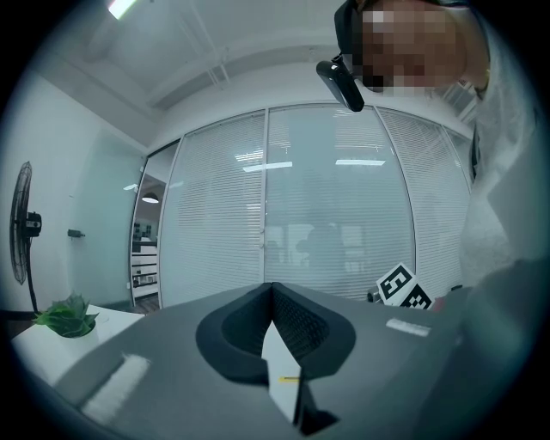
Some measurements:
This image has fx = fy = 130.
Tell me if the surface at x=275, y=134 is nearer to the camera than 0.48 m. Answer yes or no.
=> no
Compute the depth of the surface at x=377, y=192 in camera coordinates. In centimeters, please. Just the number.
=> 77.2
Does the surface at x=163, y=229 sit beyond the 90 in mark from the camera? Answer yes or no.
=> no
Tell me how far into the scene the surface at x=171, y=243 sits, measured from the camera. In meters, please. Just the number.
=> 1.027
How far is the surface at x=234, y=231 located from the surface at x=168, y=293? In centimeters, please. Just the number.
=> 97.8
